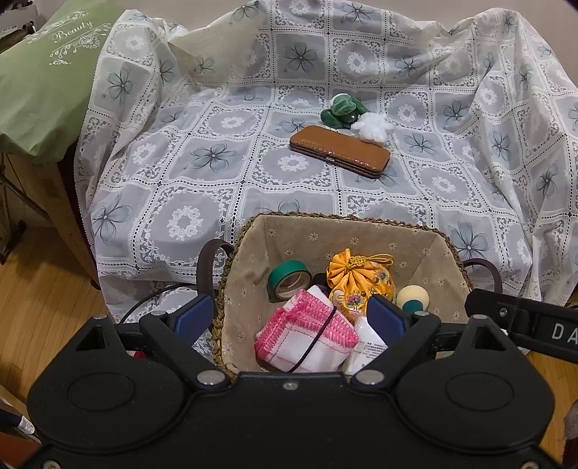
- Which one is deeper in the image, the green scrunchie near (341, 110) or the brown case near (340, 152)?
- The green scrunchie.
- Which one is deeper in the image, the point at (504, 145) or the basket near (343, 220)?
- The point at (504, 145).
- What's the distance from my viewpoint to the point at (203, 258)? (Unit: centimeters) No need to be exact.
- Around 19 centimeters.
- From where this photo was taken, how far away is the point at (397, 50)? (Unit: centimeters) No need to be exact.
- Around 45 centimeters.
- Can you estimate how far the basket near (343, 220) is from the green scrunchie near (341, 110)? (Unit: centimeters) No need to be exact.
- Around 27 centimeters.
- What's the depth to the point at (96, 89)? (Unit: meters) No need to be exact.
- Around 0.29 meters.
